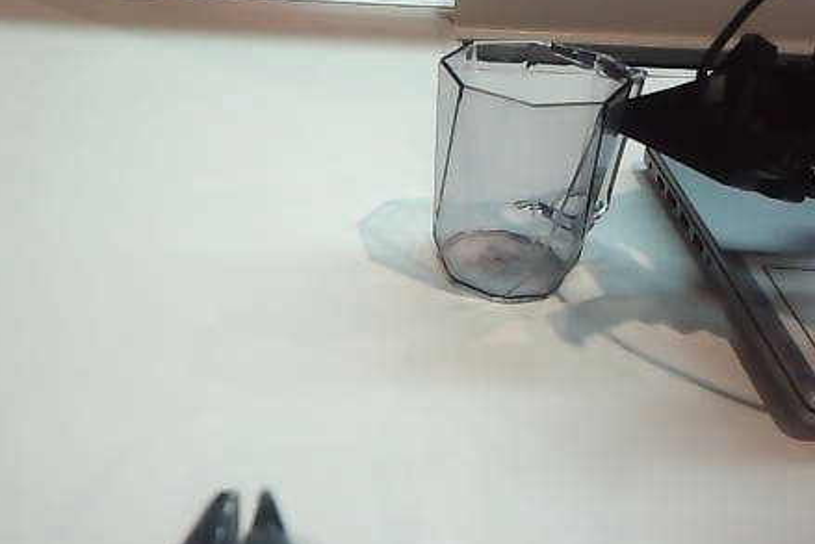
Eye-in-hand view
how far do the fingers have to go forward to get to the cup @ x=528, y=155
Measure in cm.
24.9
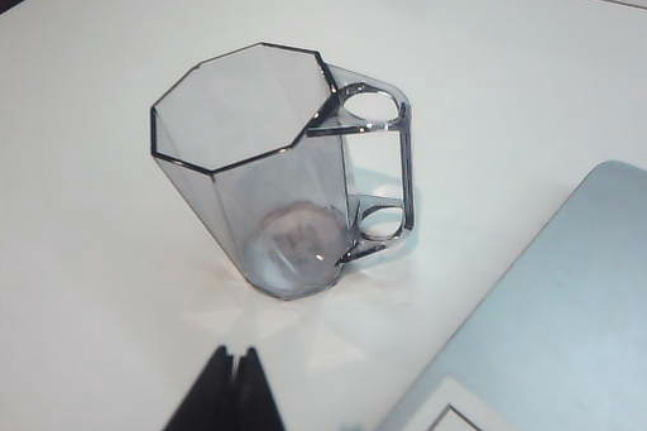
how far do the fingers have to go forward to get to the handle @ x=332, y=120
Measure in cm.
12.9
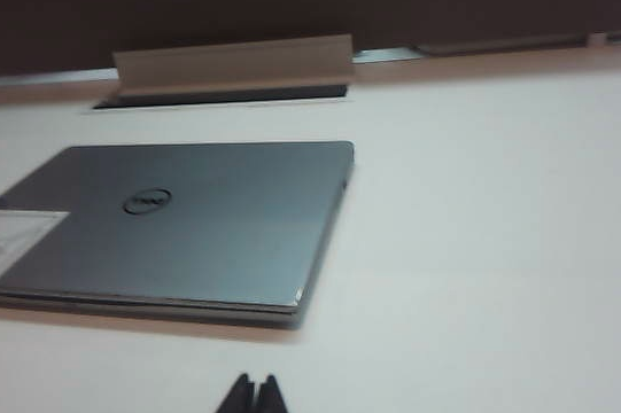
how far do the fingers have to go forward to get to the laptop @ x=204, y=232
Measure in cm.
25.6
